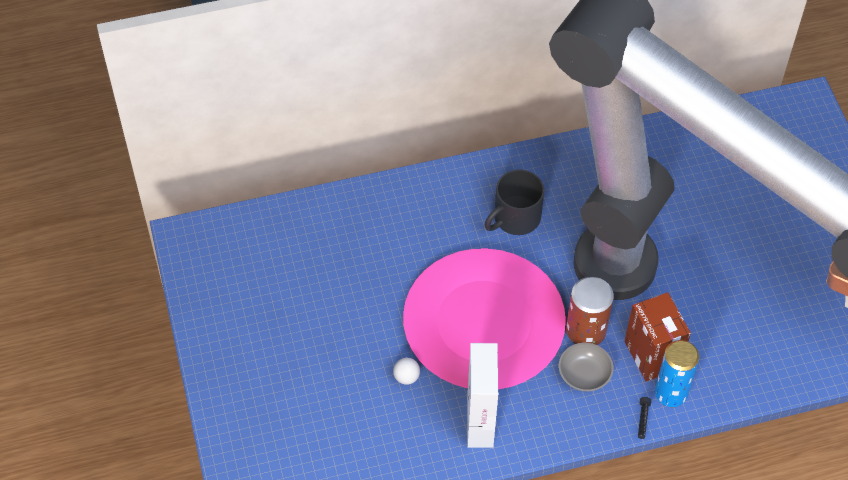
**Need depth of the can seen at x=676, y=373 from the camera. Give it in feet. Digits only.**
8

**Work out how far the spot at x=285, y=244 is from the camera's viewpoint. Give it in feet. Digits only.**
9

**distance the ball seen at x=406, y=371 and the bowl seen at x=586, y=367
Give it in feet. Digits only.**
1

